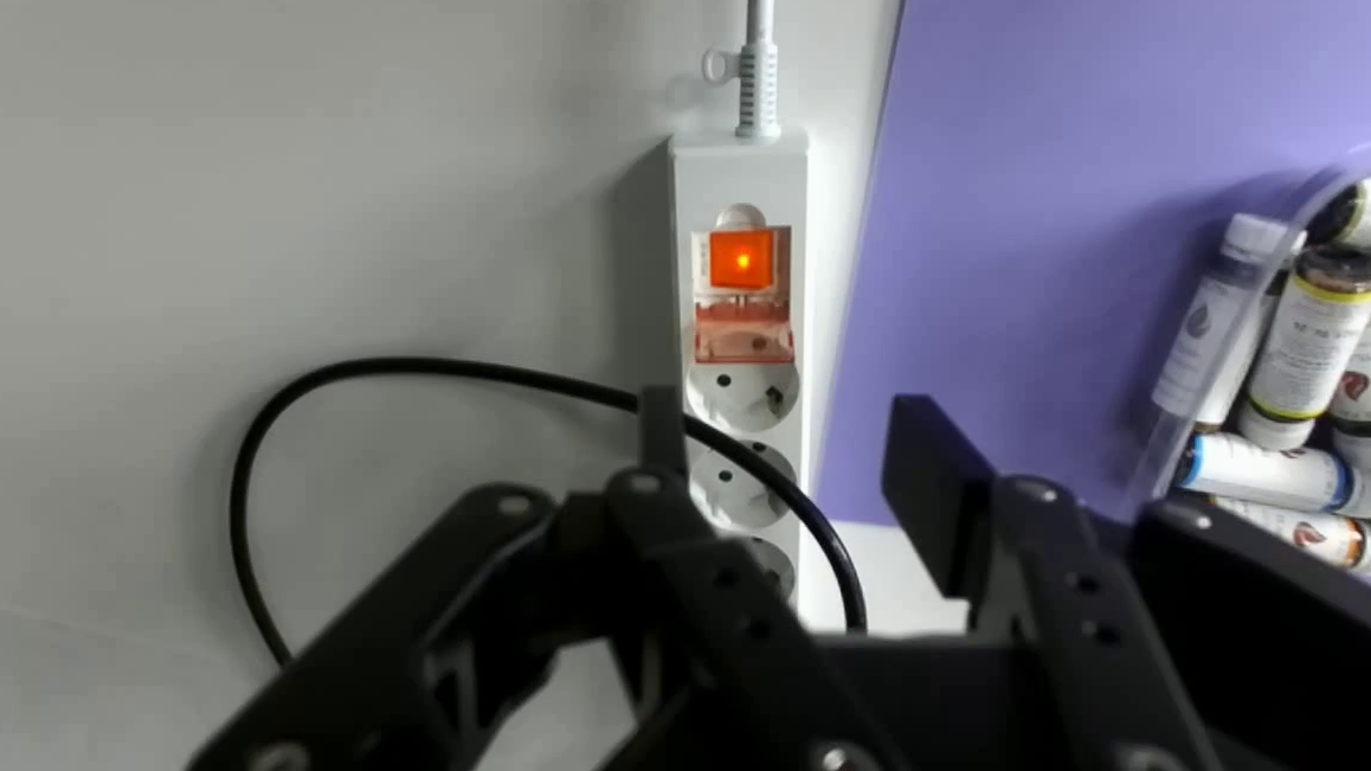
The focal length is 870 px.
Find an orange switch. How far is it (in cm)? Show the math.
Position in the image: (740, 245)
Endpoints: (710, 259), (773, 259)
Size in the image = 773 - 710 = 63 px
True size ≈ 2.1 cm
Distance from the camera = focal length · true size / size in the image = 870 · 2.1 / 63 = 29.0 cm
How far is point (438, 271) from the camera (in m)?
0.351
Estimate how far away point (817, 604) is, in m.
0.396
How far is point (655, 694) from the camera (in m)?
0.107
